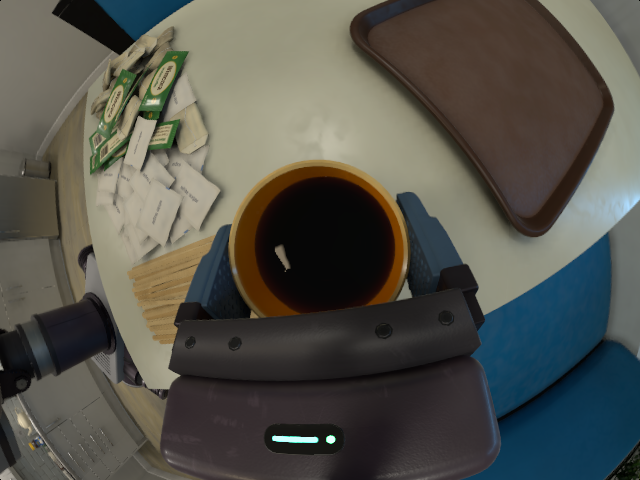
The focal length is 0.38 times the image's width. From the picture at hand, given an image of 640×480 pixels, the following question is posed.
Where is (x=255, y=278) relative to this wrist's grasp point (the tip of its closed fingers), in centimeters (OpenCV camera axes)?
(-3.6, 2.5, 0.0)

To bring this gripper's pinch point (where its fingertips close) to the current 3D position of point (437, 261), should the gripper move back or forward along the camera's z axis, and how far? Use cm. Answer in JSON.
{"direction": "back", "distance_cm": 5.3}

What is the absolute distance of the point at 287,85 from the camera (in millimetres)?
217

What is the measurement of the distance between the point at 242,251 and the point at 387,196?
3.05 inches

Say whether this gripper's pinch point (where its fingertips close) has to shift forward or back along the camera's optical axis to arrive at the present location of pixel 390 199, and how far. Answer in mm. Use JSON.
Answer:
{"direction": "back", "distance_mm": 32}

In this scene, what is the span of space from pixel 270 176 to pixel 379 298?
0.269 feet

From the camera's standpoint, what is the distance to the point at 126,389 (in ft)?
4.067

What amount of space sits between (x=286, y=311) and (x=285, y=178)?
0.073m

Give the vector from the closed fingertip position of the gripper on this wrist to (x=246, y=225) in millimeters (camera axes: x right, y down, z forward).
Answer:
(-38, -5, -9)

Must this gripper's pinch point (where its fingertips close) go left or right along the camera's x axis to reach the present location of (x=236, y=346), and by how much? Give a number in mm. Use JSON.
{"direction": "left", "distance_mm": 24}

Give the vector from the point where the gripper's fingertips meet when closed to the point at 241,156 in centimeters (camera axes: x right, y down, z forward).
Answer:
(-8.0, -8.2, 9.5)

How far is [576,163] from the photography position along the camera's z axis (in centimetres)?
17.0

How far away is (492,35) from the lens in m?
0.176

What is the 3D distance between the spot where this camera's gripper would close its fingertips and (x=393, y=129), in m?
0.147

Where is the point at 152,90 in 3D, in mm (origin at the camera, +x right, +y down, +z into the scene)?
(-215, -192, 213)

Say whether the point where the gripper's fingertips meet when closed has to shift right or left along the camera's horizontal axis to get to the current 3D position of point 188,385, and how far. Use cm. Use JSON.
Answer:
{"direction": "left", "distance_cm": 3.9}

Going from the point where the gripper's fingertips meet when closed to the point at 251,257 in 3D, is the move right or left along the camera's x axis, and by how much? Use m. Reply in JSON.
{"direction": "left", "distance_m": 0.039}

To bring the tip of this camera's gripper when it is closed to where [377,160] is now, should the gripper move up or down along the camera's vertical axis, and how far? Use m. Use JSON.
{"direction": "up", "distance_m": 0.071}

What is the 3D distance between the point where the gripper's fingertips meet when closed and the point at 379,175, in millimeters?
114

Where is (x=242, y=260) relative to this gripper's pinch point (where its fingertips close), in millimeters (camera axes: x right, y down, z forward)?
(-40, 14, -10)
